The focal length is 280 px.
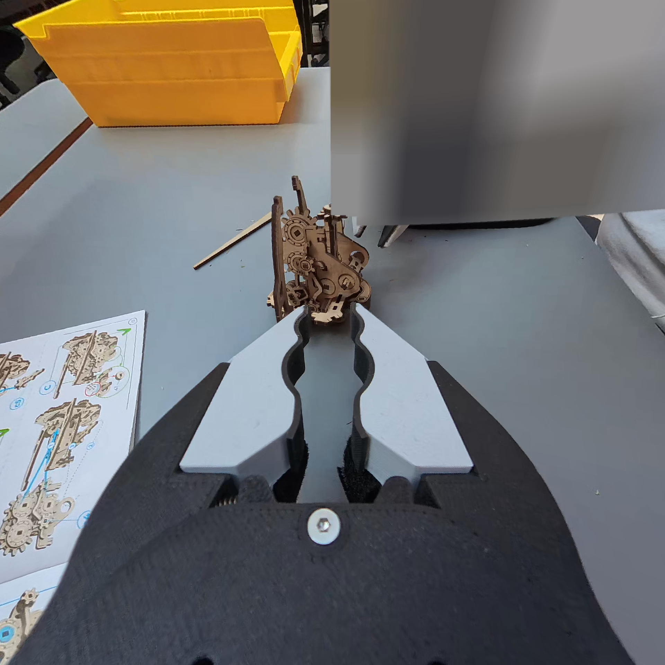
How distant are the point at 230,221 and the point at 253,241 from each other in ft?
0.14

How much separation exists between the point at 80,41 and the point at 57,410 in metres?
0.42

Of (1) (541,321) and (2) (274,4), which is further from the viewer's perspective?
(2) (274,4)

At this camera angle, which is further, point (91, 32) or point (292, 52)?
point (292, 52)

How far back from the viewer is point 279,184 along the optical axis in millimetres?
310

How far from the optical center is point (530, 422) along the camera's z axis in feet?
0.55

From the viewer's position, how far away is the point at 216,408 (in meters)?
0.08

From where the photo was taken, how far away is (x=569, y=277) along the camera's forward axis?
0.23 metres

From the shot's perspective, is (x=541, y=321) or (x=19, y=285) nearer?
(x=541, y=321)

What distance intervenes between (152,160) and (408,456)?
44.1 centimetres

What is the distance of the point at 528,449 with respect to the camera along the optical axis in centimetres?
15.8

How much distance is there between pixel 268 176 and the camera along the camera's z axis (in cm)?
31.9

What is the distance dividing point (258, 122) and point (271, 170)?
0.401ft

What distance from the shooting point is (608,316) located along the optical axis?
0.20 metres

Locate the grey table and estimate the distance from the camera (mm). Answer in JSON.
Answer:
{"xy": [143, 216], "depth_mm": 285}

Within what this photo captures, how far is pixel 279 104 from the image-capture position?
1.222 feet

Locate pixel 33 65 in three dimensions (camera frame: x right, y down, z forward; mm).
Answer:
(-2571, -2300, 2401)

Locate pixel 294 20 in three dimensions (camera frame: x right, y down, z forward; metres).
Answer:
(-0.059, -0.484, 0.433)
